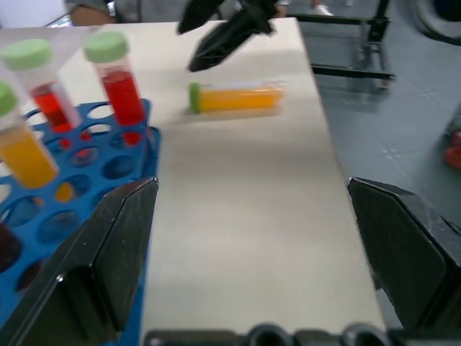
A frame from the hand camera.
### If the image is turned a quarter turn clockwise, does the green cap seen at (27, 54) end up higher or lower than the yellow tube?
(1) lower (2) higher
(2) higher

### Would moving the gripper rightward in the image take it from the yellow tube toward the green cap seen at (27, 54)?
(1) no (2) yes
(1) no

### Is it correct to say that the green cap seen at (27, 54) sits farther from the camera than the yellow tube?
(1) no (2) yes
(1) no

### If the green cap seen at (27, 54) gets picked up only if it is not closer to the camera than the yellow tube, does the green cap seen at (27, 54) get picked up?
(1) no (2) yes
(1) no

